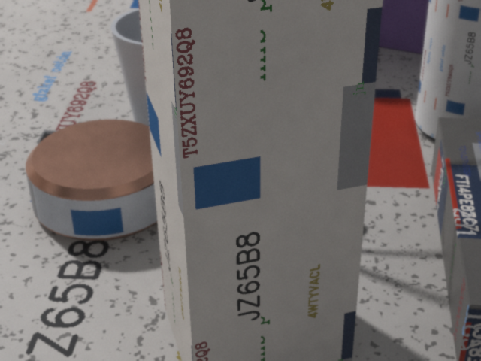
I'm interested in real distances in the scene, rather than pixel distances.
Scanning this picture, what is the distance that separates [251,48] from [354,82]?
0.042 meters

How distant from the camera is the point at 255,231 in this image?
1.009ft

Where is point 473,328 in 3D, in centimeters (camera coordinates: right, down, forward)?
(10.1, 6.4, 35.1)

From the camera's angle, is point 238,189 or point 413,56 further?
point 413,56

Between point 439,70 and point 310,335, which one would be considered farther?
point 439,70

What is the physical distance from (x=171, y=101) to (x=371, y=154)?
268 mm

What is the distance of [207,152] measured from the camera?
0.927 feet

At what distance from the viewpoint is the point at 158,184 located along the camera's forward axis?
348 millimetres

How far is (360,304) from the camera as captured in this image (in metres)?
0.402

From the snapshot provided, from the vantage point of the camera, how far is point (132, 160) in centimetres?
45.3

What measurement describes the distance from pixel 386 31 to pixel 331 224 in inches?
14.62

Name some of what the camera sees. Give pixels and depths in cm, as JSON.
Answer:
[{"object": "can", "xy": [94, 180], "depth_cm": 43.6}]

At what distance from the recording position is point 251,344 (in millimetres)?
339

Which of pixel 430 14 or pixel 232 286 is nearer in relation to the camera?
pixel 232 286

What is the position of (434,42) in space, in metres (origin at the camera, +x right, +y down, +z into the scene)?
(0.120, -0.086, 0.502)

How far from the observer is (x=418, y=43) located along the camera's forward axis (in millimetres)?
645

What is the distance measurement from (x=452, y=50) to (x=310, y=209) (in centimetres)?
22.7

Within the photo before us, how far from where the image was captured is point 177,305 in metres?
0.352
